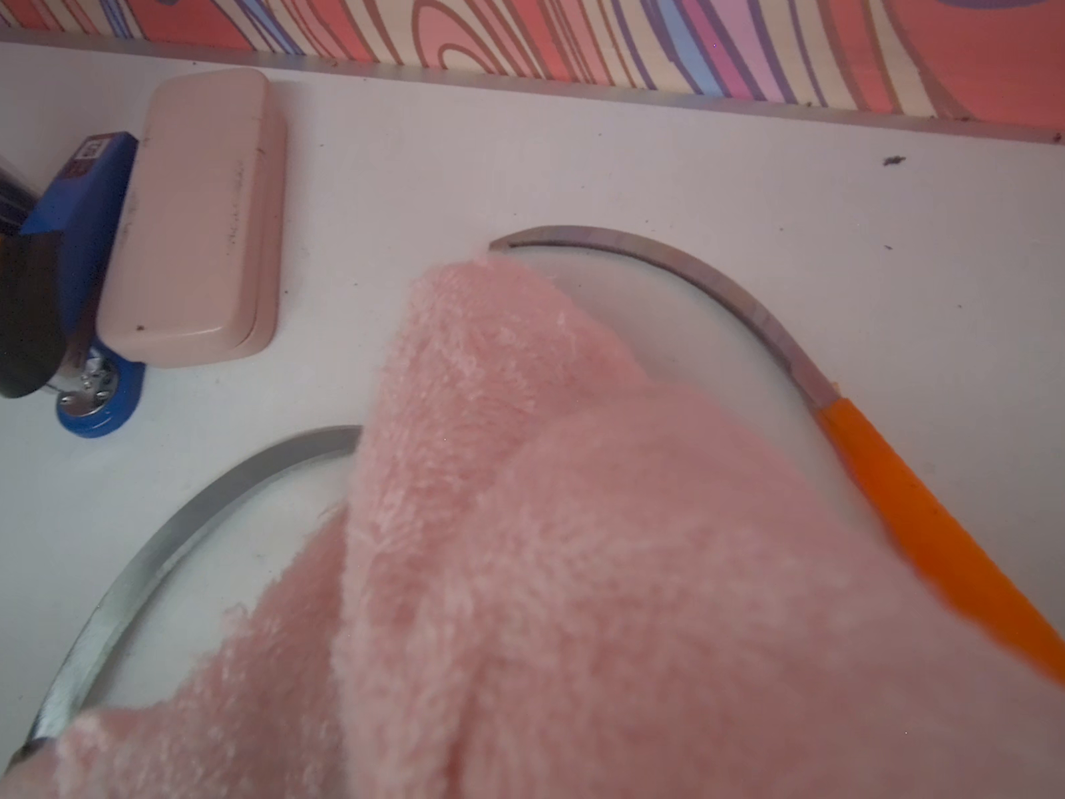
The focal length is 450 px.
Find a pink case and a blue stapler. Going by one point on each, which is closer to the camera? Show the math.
Pink case: at (194, 267), depth ≈ 20.8 cm
Blue stapler: at (21, 339), depth ≈ 17.7 cm
Depths: 17.7 < 20.8
Closer to the camera: blue stapler
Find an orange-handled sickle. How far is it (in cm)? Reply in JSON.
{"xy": [948, 558], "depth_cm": 15.6}
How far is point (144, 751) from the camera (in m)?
0.07
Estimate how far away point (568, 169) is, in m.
0.25
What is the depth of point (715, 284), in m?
0.21
